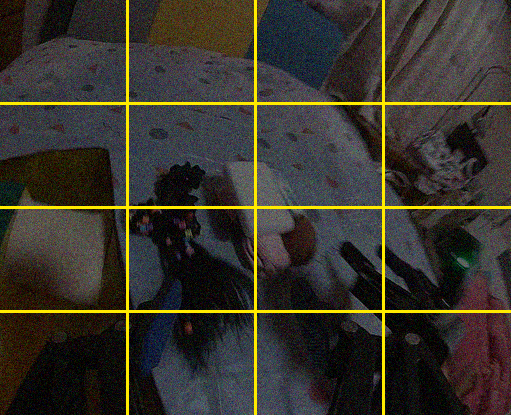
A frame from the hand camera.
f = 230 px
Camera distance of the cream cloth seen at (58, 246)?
about 14.2 centimeters
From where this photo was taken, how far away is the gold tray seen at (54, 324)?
about 11.8 centimeters
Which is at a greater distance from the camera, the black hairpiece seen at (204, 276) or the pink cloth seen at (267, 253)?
the pink cloth
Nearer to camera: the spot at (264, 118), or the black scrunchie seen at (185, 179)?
the black scrunchie seen at (185, 179)
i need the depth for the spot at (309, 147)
about 49.3 centimeters
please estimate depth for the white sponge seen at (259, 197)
about 25.2 centimeters
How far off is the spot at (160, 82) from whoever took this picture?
about 43.2 centimeters
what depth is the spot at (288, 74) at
about 68.8 centimeters
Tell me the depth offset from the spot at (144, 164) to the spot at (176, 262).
about -7.0 centimeters
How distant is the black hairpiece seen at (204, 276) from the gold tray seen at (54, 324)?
about 14.9 centimeters
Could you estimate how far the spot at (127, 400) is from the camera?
about 3.6 centimeters
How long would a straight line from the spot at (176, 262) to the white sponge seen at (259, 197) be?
about 11.2 centimeters
